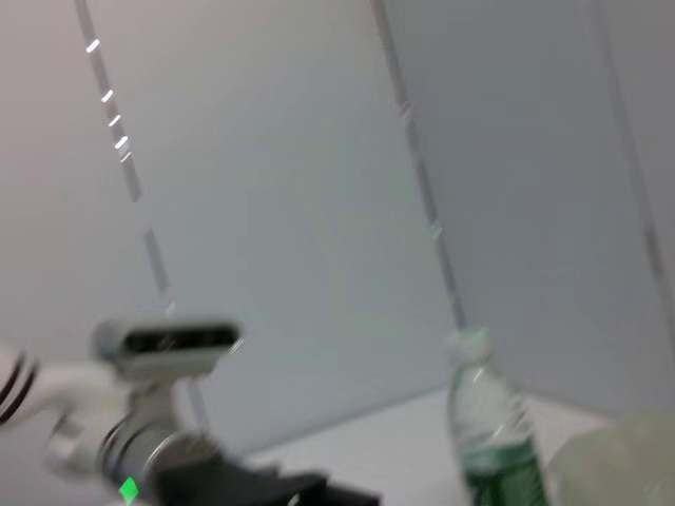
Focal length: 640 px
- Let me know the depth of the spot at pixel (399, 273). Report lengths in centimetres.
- 93.3 cm
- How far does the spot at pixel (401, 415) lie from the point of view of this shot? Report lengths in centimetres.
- 87.9 cm
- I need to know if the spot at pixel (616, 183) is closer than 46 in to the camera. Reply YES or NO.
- YES
